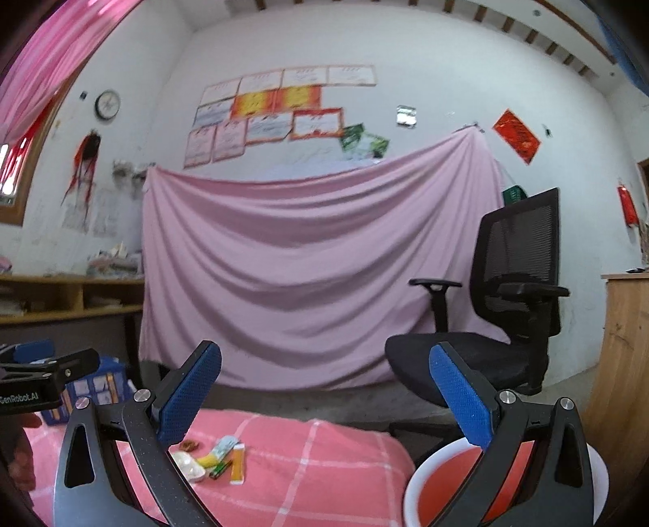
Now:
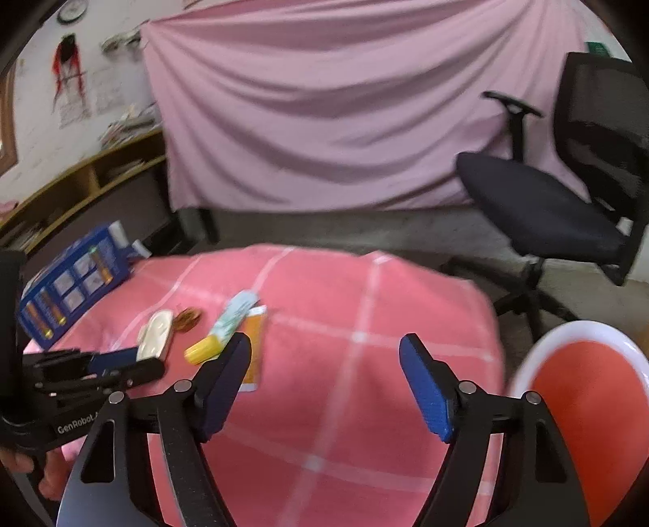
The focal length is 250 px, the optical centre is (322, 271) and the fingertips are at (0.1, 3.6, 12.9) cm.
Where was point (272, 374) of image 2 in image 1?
[253, 477]
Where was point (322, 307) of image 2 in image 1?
[280, 447]
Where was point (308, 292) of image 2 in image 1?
[271, 439]
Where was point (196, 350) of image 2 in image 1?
[200, 461]
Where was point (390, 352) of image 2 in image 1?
[324, 467]
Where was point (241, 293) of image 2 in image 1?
[227, 436]
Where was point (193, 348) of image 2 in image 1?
[197, 459]
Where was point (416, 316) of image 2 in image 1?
[338, 451]
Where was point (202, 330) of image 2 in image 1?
[202, 452]
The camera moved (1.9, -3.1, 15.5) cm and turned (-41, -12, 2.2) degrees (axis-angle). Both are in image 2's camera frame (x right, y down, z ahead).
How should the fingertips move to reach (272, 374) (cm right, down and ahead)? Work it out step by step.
Same point in image 1: (253, 477)
Lens distortion: too large to triangulate
Estimated depth ≈ 16.1 cm
Right of the camera ≈ -3.4 cm
Down from the camera ≈ 7.2 cm
From the fingertips = (right, down, depth) − fingertips = (-3.4, 7.2, 16.1) − (0.1, 3.6, 12.9) = (-3.5, 3.6, 3.2) cm
Is that point where the fingertips would close? no
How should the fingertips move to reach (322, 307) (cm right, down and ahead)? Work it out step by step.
Same point in image 1: (280, 447)
Lens distortion: too large to triangulate
Estimated depth ≈ 20.9 cm
Right of the camera = (x − centre x) × depth ÷ focal length = (322 − 322) × 20.9 ÷ 250 = 0.0 cm
Down from the camera = (y − centre y) × depth ÷ focal length = (307 − 271) × 20.9 ÷ 250 = 3.0 cm
From the fingertips = (right, down, depth) − fingertips = (0.0, 3.0, 20.9) − (0.1, 3.6, 12.9) = (-0.1, -0.6, 8.0) cm
Is that point where the fingertips would close? no
